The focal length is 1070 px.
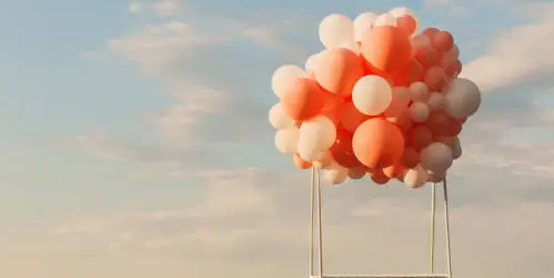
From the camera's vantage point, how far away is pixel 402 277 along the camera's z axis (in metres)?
12.8

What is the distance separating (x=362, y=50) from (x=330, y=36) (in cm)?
97

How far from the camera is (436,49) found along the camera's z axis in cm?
1244

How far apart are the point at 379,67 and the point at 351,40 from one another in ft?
3.45

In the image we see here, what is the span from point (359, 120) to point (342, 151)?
1.87 feet

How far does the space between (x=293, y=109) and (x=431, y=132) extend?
165 cm

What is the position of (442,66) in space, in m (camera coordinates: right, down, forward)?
(1.93, -0.85, 12.49)

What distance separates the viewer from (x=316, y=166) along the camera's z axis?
42.0 feet

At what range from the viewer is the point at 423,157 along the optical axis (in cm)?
1237

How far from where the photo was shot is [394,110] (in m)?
12.0

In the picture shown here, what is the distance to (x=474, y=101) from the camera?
12295 mm

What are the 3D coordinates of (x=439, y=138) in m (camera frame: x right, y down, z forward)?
(1.89, -0.01, 12.50)

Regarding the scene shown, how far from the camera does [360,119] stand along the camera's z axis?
39.8 feet

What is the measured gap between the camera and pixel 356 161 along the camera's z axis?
41.6ft

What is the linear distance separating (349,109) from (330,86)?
1.57 ft

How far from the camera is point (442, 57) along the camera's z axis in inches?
494

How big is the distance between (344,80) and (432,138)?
142 cm

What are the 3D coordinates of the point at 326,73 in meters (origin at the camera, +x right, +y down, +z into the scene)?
(0.55, -0.72, 11.83)
